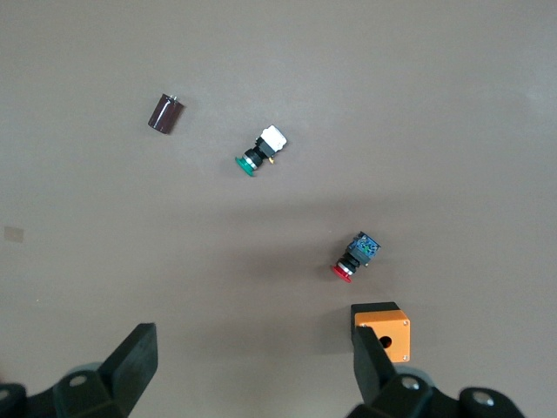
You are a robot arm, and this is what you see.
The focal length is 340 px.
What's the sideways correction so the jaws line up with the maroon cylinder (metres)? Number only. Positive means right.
-0.15
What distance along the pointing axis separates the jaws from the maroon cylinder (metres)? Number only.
0.34
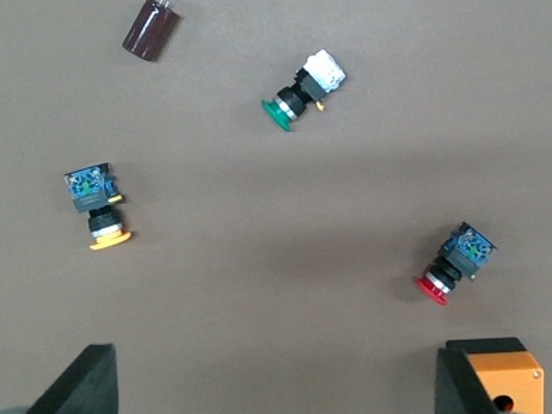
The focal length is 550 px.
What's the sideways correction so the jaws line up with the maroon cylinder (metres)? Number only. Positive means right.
-0.13
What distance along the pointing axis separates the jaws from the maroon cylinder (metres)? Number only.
0.34
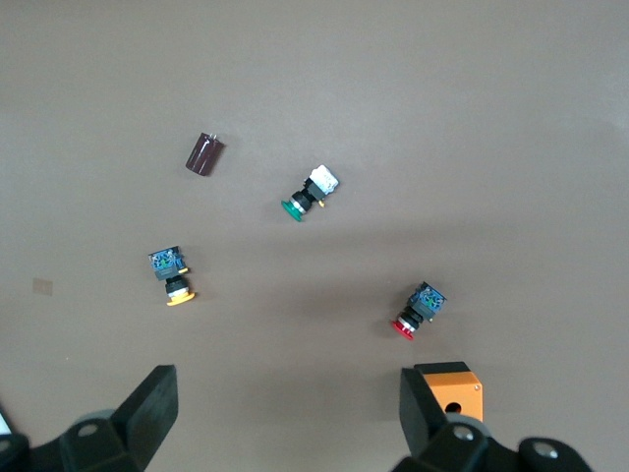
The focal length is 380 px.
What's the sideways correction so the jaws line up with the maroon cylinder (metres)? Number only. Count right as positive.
-0.13
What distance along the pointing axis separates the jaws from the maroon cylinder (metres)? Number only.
0.35
